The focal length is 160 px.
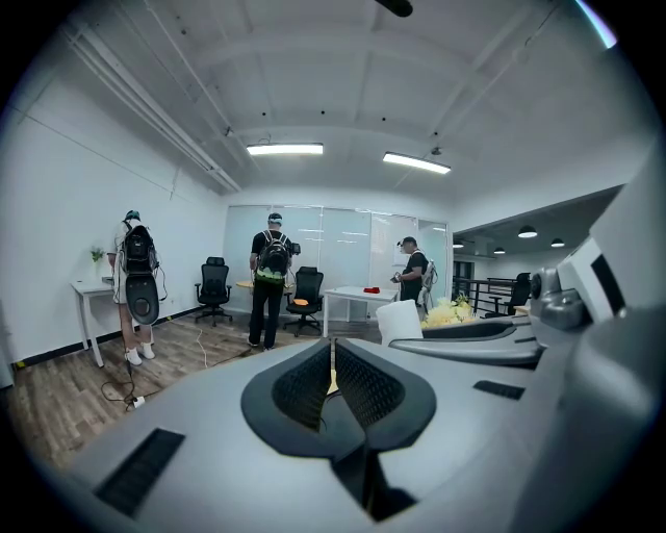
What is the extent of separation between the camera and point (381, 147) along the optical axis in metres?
2.888

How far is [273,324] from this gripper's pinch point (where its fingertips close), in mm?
2053

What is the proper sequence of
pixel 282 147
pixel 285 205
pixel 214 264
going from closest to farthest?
pixel 282 147 < pixel 214 264 < pixel 285 205

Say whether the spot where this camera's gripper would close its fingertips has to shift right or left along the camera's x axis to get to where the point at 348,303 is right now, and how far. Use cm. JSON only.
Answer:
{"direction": "right", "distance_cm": 33.2}

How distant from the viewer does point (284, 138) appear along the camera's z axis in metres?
2.722

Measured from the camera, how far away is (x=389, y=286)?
3.420 meters

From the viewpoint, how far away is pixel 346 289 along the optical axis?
8.904 feet

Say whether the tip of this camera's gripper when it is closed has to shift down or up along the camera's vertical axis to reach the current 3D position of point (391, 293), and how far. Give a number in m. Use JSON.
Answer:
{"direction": "down", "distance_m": 0.432}

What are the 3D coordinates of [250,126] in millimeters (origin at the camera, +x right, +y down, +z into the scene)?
(-1555, -2609, 2219)

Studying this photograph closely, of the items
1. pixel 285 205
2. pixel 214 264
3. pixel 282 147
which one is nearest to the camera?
pixel 282 147

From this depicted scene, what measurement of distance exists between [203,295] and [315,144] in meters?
3.305

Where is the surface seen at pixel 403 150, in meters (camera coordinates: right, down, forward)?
(1.561, -2.497, 2.856)

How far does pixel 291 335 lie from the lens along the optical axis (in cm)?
236.7

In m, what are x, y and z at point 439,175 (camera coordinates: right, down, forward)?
(2.994, -2.467, 3.555)

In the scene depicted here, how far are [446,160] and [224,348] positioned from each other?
5.487 m

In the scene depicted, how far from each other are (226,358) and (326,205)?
3.312 metres

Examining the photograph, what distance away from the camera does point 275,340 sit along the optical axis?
6.923 ft

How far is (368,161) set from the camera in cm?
345.0

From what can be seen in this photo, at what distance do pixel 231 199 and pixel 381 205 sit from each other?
364.2 centimetres

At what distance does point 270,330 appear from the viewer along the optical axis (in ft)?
6.086

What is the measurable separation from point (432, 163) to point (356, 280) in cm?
269.4

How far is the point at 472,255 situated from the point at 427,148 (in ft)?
15.340

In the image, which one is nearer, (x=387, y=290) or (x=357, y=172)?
(x=387, y=290)

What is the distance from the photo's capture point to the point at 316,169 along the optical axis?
346.6 centimetres

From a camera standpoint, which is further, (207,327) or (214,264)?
(214,264)

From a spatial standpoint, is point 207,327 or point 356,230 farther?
point 356,230

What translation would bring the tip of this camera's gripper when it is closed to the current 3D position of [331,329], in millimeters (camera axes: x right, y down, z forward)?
(-23, 1161, 2660)
